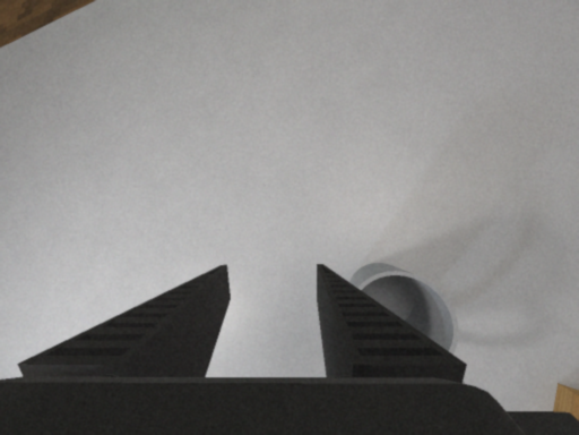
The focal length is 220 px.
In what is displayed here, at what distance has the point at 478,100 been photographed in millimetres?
245

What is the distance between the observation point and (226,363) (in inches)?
10.94

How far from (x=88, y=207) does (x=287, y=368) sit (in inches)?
16.21

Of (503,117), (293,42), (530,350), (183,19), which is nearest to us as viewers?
(530,350)

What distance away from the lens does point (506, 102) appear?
0.781 feet

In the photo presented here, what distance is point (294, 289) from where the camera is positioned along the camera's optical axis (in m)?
0.269

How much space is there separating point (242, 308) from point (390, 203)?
22.5cm

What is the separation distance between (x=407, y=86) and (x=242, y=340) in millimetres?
375

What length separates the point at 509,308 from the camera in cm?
21.4

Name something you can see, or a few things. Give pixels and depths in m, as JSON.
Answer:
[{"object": "mug", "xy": [411, 301], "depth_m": 0.232}]

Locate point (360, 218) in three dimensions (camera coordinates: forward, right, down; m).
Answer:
(0.260, 0.084, 0.001)

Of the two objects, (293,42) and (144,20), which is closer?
(293,42)

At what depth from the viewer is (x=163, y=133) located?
0.356 metres

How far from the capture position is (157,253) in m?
0.327

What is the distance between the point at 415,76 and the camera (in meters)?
0.266

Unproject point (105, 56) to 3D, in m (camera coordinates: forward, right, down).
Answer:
(0.418, -0.352, -0.308)

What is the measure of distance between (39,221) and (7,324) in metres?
0.187

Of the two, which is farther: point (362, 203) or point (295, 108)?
point (295, 108)
